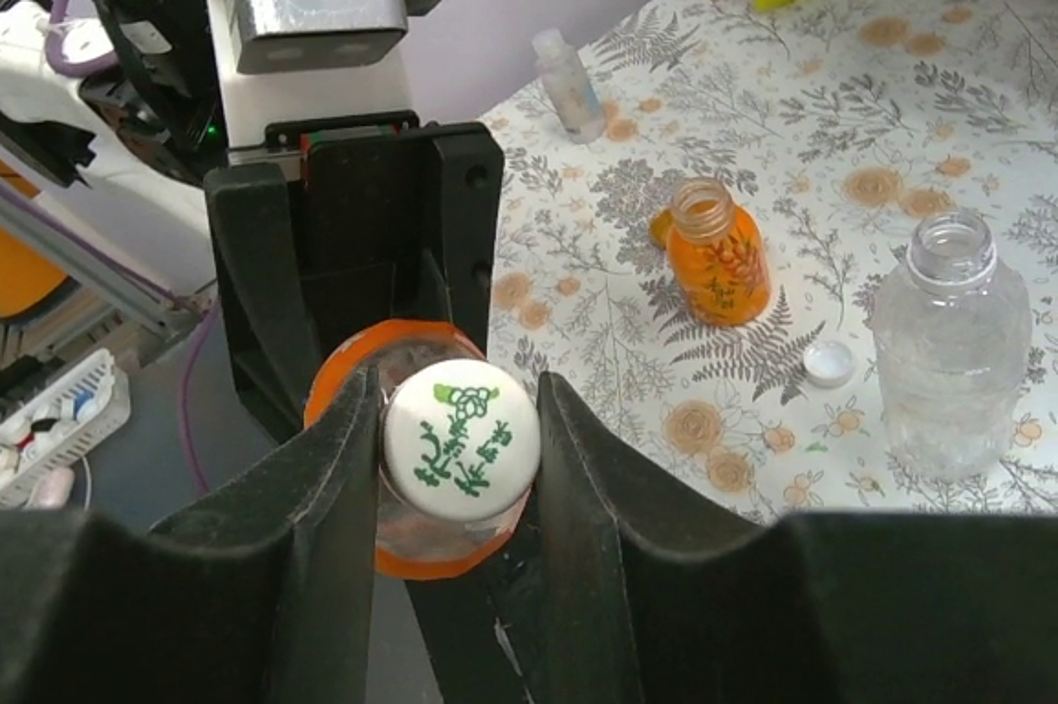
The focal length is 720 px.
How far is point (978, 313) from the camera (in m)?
0.294
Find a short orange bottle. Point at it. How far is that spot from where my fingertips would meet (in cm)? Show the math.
Where the fingertips would meet: at (466, 387), depth ≈ 14.9 cm
Short orange bottle: at (714, 249), depth ≈ 47.7 cm
Forward = object depth - fingertip depth = 47.7 - 14.9 = 32.8 cm
Right of the fingertips ≈ 16.2 cm
Down from the fingertips ≈ -4.9 cm
Straight-line distance = √(forward² + right² + down²) = √(32.8² + 16.2² + (-4.9)²) = 36.9 cm
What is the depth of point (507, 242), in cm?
69.1
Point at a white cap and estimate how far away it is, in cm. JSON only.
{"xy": [828, 364], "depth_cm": 47.7}
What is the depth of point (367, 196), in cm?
23.0
